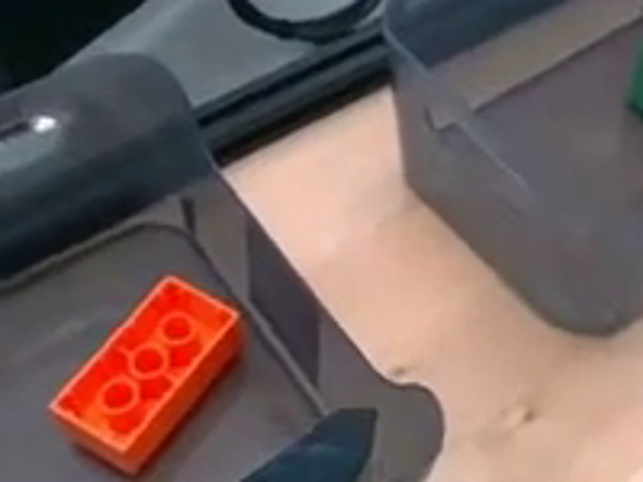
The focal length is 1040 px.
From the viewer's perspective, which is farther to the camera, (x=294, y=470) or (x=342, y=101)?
(x=342, y=101)

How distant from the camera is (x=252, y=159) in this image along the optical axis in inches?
18.07

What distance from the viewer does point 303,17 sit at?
1.716 metres

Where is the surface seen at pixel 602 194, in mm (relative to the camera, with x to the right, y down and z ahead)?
(121, -20, 438)

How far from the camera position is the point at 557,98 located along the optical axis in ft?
1.544

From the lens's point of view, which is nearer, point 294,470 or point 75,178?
point 294,470

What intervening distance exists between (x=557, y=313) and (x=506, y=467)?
0.064 meters

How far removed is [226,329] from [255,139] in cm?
11.6

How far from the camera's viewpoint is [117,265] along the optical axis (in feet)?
1.401

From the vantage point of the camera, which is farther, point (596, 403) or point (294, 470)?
point (596, 403)

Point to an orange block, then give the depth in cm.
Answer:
[149,367], 37.0 cm

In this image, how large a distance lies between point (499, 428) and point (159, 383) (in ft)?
0.403

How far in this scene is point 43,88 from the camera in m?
0.377

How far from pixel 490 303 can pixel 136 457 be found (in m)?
0.147

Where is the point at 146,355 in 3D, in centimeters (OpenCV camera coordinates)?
(-6.0, 4.0, 36.7)

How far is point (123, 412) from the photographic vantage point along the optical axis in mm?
352

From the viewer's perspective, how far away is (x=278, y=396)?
1.266 ft

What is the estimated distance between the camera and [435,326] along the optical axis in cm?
40.4
